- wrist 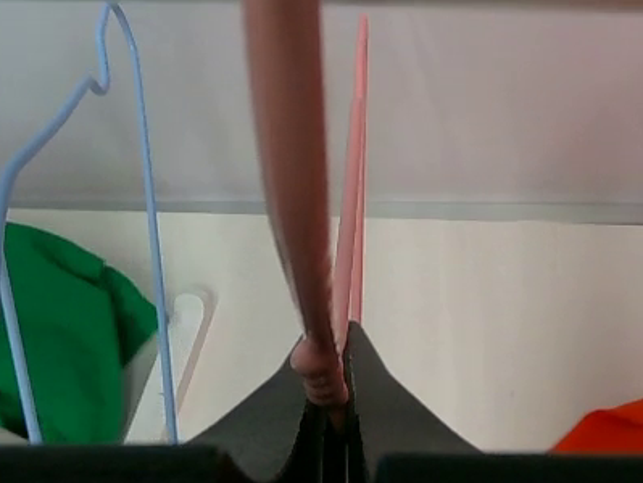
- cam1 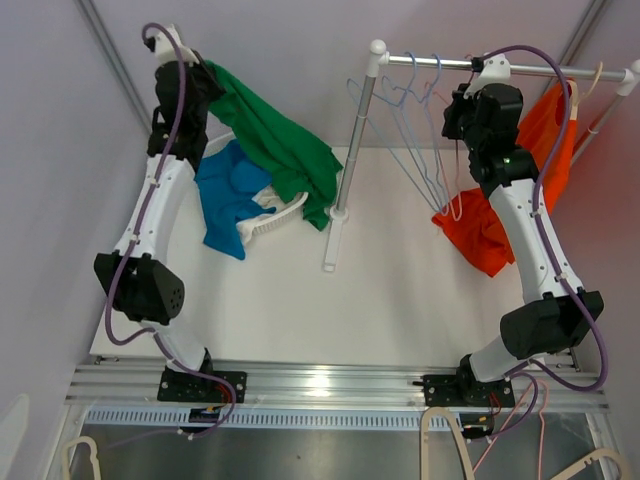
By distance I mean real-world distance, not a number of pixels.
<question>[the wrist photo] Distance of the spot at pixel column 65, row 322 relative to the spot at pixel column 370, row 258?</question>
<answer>About 28.1 cm apart.</answer>
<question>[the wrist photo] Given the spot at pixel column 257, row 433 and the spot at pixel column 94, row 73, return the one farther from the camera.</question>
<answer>I think the spot at pixel column 94, row 73.</answer>
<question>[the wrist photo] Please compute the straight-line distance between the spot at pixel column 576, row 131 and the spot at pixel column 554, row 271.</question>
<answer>approx 12.9 cm</answer>
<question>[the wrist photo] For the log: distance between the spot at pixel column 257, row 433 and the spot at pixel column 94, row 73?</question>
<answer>That's roughly 49.6 cm.</answer>
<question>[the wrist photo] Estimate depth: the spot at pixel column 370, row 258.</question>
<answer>Around 60.4 cm.</answer>
